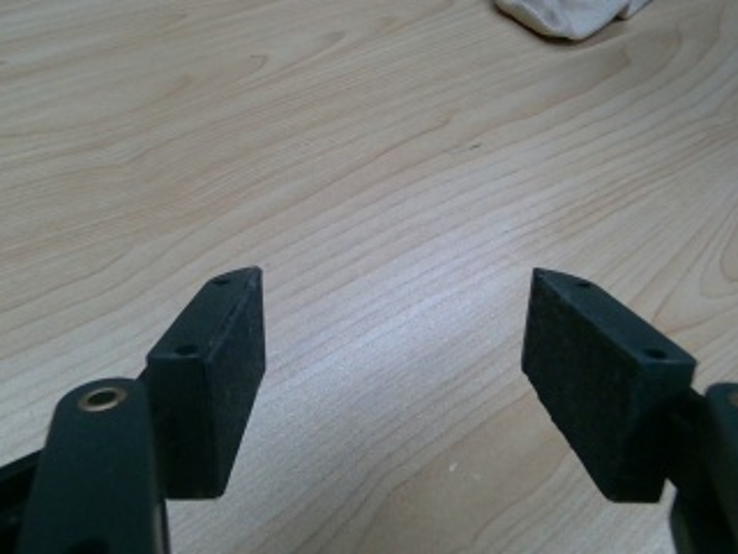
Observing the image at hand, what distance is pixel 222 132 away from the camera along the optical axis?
8.85 inches

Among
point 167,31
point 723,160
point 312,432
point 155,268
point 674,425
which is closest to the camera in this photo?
point 674,425

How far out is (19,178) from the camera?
0.198 meters

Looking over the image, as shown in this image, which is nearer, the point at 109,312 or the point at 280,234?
the point at 109,312

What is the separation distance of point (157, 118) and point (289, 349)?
136 mm

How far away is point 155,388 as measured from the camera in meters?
0.070

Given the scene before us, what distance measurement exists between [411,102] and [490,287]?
11.3 cm

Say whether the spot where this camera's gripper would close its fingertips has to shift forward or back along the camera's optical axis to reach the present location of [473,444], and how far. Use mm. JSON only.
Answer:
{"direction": "forward", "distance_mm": 37}

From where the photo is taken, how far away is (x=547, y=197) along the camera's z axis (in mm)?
216

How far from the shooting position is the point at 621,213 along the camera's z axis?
8.39 inches

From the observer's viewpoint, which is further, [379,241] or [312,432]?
[379,241]

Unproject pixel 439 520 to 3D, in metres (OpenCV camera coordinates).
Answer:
(0.019, 0.067, 0.137)

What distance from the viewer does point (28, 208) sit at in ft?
0.621

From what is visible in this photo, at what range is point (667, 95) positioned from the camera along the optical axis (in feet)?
0.882

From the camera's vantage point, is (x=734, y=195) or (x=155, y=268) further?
(x=734, y=195)

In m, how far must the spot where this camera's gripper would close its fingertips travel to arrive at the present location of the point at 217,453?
0.052

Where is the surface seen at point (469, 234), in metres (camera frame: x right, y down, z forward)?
(0.039, -0.017, 0.200)

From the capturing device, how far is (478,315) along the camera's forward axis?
0.583 feet

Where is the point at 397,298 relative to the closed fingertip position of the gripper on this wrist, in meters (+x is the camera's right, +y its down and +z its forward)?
(0.005, 0.000, 0.065)

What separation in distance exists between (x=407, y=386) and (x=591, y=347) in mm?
84

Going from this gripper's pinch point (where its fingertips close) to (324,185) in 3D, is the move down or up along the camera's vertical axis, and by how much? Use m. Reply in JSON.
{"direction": "up", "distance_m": 0.046}

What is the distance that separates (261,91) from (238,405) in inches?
7.86

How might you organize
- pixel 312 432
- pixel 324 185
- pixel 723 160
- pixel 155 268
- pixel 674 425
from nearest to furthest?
pixel 674 425
pixel 312 432
pixel 155 268
pixel 324 185
pixel 723 160

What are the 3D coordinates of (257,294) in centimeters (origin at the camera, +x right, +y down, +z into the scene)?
(-2.2, 0.3, 9.7)

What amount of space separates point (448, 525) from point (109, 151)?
0.197 metres

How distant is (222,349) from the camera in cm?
7.6

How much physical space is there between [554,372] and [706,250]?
0.151 metres
